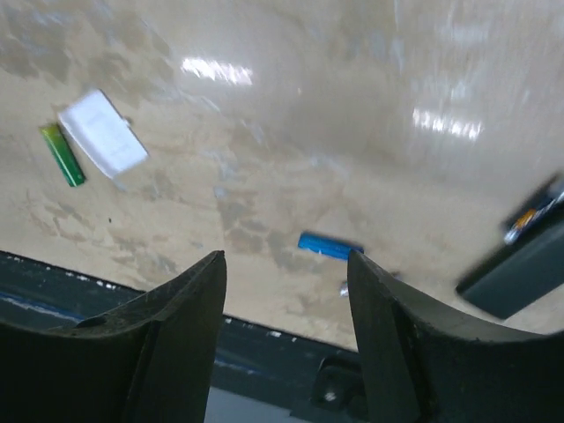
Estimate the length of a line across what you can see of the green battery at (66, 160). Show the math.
Physical size ≈ 4.3 cm
Edges: (47, 125), (79, 184)
Size in pixels = sqrt((79 - 47)^2 + (184 - 125)^2) = 67 px
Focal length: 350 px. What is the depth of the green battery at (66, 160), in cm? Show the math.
Depth = focal length * physical size / size in pixels = 350 * 4.3 / 67 = 22.5 cm
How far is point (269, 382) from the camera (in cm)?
33.1
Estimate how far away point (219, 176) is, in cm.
22.2
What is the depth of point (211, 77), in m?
0.187
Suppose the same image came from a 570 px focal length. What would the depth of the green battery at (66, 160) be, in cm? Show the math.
Depth = focal length * physical size / size in pixels = 570 * 4.3 / 67 = 36.6 cm
